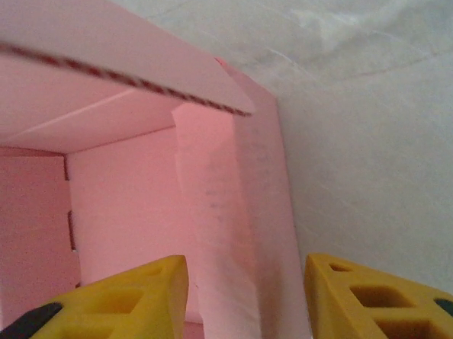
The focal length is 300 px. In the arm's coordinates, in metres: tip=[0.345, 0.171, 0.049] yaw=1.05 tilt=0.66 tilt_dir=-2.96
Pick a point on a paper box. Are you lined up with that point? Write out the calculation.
Paper box: pixel (141, 150)
Where the gripper would land if it went straight down: (245, 271)
Offset right in the picture: about -0.079 m
Offset up in the picture: about 0.042 m
Picture right, in the arm's axes = (cos(yaw), sin(yaw)) = (cos(1.05), sin(1.05)) = (0.498, 0.867)
Picture up, in the arm's axes = (-sin(yaw), cos(yaw)) = (-0.867, 0.498)
Move = offset right * picture right + offset up * picture up = -0.079 * (0.498, 0.867) + 0.042 * (-0.867, 0.498) = (-0.076, -0.048) m
New position = tip + move = (0.345, 0.171) + (-0.076, -0.048) = (0.269, 0.123) m
Length of the move = sqrt((-0.076)^2 + (-0.048)^2) = 0.090 m
Lined up (within 0.02 m)? 0.090 >= 0.02, so no
